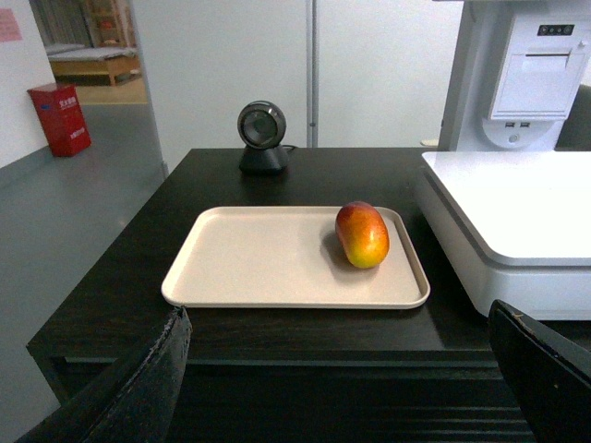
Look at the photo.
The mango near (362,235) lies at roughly 441 mm from the camera.
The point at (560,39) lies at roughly 529 mm from the camera.
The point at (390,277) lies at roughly 448 mm from the camera.
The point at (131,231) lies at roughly 553 mm from the camera.
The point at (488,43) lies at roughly 560 mm from the camera.
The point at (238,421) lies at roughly 396 mm from the camera.
